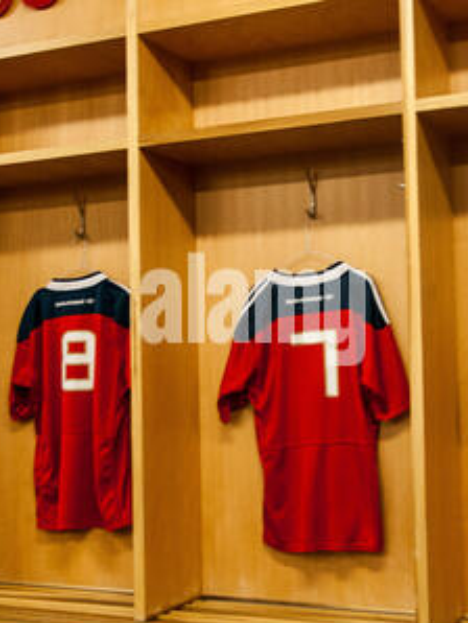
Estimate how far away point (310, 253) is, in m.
2.650
